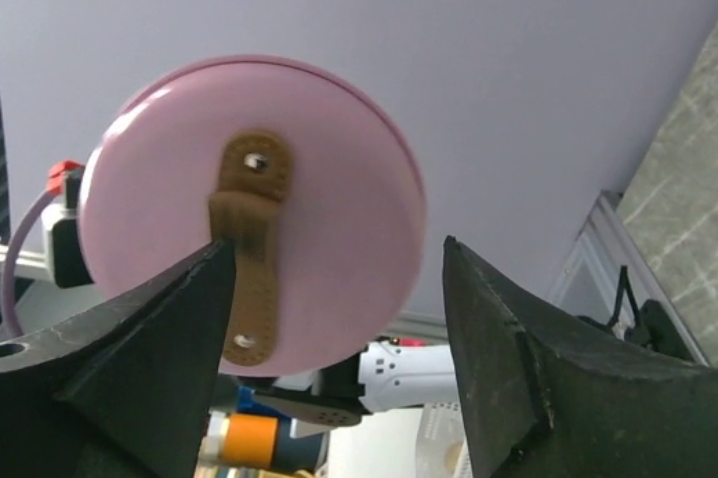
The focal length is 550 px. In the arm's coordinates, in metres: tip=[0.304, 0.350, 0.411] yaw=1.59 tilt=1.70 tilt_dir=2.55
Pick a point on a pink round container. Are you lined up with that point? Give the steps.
Pink round container: pixel (352, 217)
Where the gripper would land, going straight down: (336, 251)
Gap right in the picture ~ 0.007 m
Gap up in the picture ~ 0.008 m
Picture right, in the arm's axes = (cos(yaw), sin(yaw)) = (cos(1.59), sin(1.59)) = (-0.019, 1.000)
Picture up, in the arm's axes = (-sin(yaw), cos(yaw)) = (-1.000, -0.019)
Move = gap right * picture right + gap up * picture up = 0.007 * (-0.019, 1.000) + 0.008 * (-1.000, -0.019) = (-0.008, 0.007) m
Goal = tip + move = (0.304, 0.350) + (-0.008, 0.007) = (0.296, 0.357) m
Length of the move = sqrt((-0.008)**2 + 0.007**2) = 0.011 m
Lined up (within 0.02 m)? 0.011 < 0.02, so yes
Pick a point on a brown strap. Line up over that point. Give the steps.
Brown strap: pixel (245, 203)
Where the gripper would land, going straight down: (336, 251)
Gap right in the picture ~ 0.008 m (as if seen from straight overhead; perspective puts the point's pixel left of the landing spot)
Gap up in the picture ~ 0.000 m
Picture right, in the arm's axes = (cos(yaw), sin(yaw)) = (cos(1.59), sin(1.59)) = (-0.019, 1.000)
Picture up, in the arm's axes = (-sin(yaw), cos(yaw)) = (-1.000, -0.019)
Move = gap right * picture right + gap up * picture up = 0.008 * (-0.019, 1.000) + 0.000 * (-1.000, -0.019) = (0.000, 0.008) m
Goal = tip + move = (0.304, 0.350) + (0.000, 0.008) = (0.304, 0.358) m
Length of the move = sqrt(0.000**2 + 0.008**2) = 0.008 m
Already lined up (within 0.02 m)? 0.008 < 0.02, so yes
